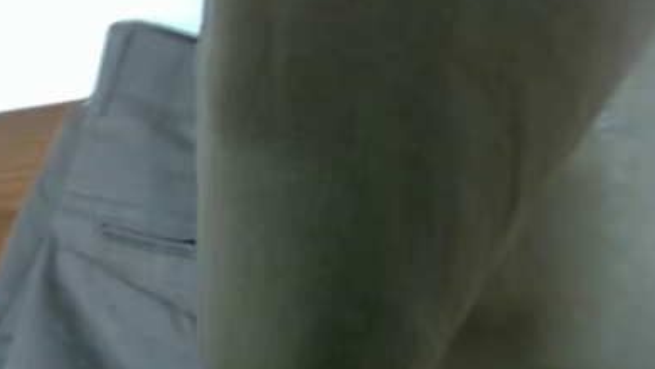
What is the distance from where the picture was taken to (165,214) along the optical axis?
236 mm

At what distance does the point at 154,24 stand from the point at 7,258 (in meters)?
0.161

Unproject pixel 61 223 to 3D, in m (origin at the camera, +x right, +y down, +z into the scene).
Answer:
(-0.124, 0.018, 0.245)

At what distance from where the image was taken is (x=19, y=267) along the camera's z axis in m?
0.284

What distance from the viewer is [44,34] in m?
0.267

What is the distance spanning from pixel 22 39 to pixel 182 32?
0.308ft

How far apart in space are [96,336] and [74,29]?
0.493 feet

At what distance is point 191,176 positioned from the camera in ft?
0.780

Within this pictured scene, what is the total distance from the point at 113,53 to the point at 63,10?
0.115 ft

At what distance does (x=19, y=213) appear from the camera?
1.039 feet

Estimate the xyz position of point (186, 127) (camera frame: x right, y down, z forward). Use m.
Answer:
(-0.064, -0.026, 0.241)

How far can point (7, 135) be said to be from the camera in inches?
13.71

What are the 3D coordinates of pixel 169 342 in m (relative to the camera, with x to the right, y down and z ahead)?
(-0.067, 0.067, 0.228)

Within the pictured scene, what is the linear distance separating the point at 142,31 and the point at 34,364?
0.154 m

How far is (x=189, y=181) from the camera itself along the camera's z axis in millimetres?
237

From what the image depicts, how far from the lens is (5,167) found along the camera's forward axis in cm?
33.9

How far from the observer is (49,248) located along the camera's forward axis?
24.6 cm
